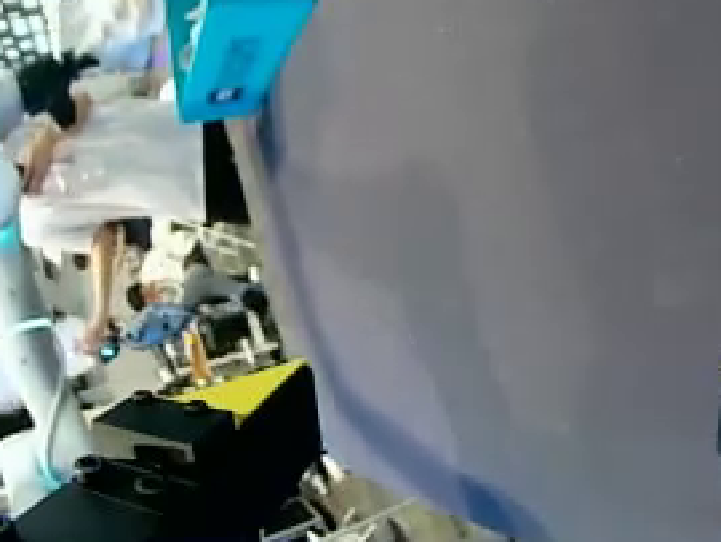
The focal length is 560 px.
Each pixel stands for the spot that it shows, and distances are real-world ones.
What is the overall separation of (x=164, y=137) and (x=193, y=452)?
65.46 inches

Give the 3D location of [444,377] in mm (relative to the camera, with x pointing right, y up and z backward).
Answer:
(81, -109, -562)

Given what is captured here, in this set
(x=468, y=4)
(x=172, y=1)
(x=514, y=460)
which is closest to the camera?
(x=468, y=4)

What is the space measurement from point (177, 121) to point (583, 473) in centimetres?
152.8

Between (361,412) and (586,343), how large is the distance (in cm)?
52.6

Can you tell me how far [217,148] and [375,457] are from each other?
44.52 inches

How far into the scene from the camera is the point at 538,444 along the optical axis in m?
0.451

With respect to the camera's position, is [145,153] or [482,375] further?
[145,153]

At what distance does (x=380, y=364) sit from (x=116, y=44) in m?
0.575

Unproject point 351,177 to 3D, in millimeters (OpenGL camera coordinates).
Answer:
(-12, 105, -636)

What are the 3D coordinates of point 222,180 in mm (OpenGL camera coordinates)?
(-435, 262, -1701)

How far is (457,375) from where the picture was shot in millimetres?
536

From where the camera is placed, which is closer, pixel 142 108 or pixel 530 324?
pixel 530 324

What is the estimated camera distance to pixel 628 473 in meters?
0.359

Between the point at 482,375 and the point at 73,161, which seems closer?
the point at 482,375

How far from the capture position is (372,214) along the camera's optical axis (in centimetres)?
60.7

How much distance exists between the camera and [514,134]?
14.58 inches

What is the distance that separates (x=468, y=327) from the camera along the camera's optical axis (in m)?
0.493

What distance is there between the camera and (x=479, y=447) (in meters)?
0.545

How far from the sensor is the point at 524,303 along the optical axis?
41.2 centimetres

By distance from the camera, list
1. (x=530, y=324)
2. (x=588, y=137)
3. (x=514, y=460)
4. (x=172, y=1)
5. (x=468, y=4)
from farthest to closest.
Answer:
(x=172, y=1) → (x=514, y=460) → (x=530, y=324) → (x=468, y=4) → (x=588, y=137)

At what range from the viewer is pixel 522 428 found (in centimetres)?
46.5

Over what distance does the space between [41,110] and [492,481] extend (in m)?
0.792
